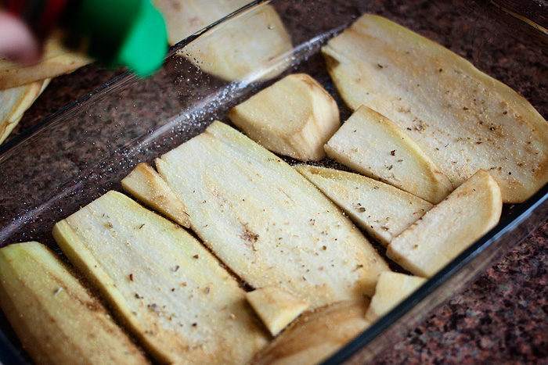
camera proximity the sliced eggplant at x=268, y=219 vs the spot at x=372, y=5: sliced eggplant at x=268, y=219
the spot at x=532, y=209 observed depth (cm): 42
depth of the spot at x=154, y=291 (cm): 45
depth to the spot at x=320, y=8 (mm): 575
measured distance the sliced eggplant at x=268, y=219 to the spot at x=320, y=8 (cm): 18
